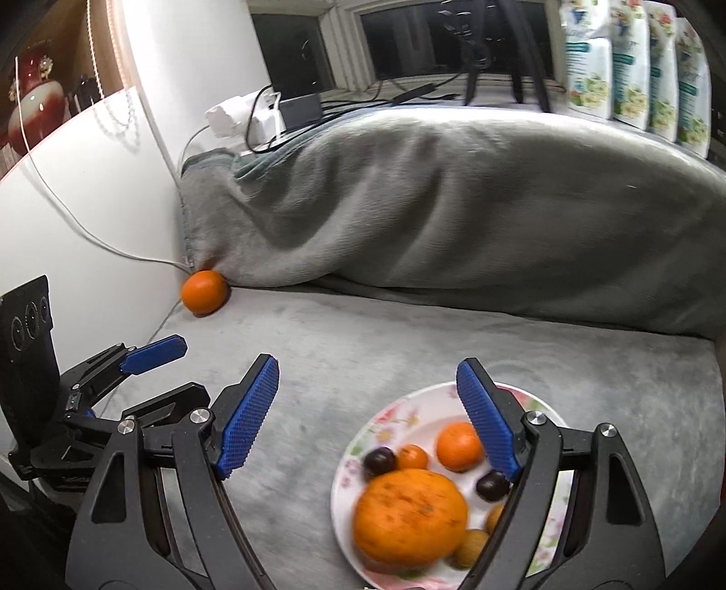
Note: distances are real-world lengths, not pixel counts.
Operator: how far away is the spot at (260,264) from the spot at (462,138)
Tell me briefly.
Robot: Estimated: 304 millimetres.
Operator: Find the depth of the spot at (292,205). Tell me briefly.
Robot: Estimated at 279 millimetres.
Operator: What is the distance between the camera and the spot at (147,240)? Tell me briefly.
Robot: 359 millimetres or so.
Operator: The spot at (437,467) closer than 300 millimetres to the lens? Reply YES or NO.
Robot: YES.
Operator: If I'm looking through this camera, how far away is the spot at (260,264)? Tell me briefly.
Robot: 373 millimetres, roughly.
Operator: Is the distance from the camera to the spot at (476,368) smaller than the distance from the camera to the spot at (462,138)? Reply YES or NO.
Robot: YES.
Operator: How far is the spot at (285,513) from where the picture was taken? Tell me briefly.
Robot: The depth is 169 millimetres.
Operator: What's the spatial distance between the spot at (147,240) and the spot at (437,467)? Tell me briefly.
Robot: Close to 507 millimetres.
